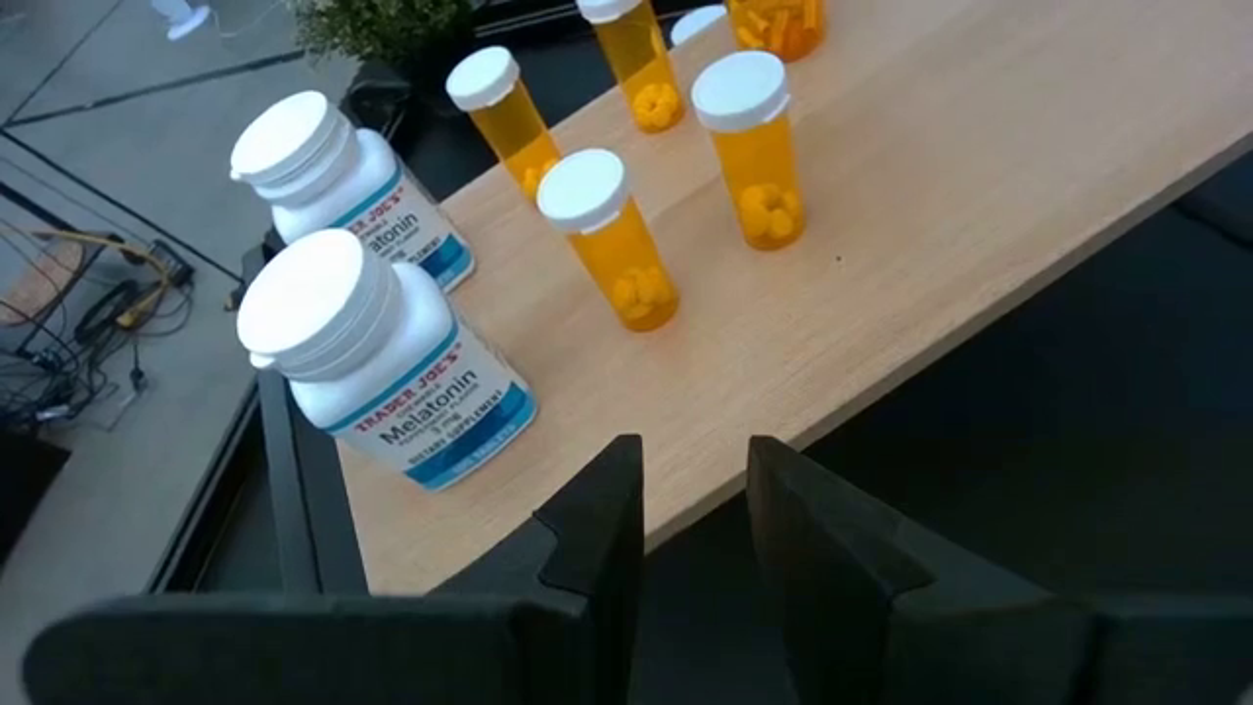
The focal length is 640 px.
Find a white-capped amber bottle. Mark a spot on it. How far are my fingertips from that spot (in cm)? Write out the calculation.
Where the fingertips would meet: pixel (690, 469), depth ≈ 11.0 cm
White-capped amber bottle: pixel (741, 98), depth ≈ 17.2 cm
Ahead = object depth - fingertip depth = 17.2 - 11.0 = 6.2 cm
Right of the fingertips ≈ 2.0 cm
Down from the fingertips ≈ -9.0 cm
Total distance = √(ahead² + right² + down²) = √(6.2² + 2.0² + (-9.0)²) = 11.1 cm
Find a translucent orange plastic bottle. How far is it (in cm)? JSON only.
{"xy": [590, 208], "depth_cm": 17.1}
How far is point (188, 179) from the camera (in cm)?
255.2
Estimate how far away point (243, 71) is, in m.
2.93
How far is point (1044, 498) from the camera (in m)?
0.28
